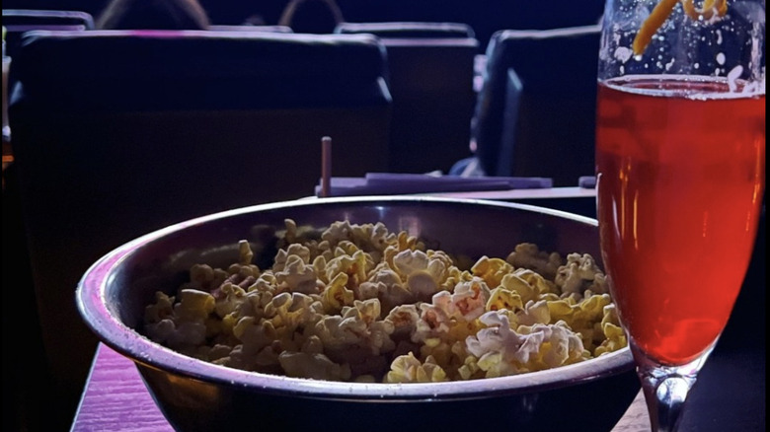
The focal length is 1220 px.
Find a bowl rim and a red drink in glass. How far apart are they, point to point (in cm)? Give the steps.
Bowl rim: at (300, 385), depth ≈ 56.4 cm
Red drink in glass: at (677, 204), depth ≈ 56.3 cm
Difference across the image ≈ 19.4 cm
Depth difference = 56.4 − 56.3 = 0.1 cm
Distance = √(difference across the image² + depth difference²) = √(19.4² + 0.1²) = 19.4 cm
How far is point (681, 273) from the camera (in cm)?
56.8
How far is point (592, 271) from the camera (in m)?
0.718
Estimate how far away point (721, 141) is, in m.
0.558
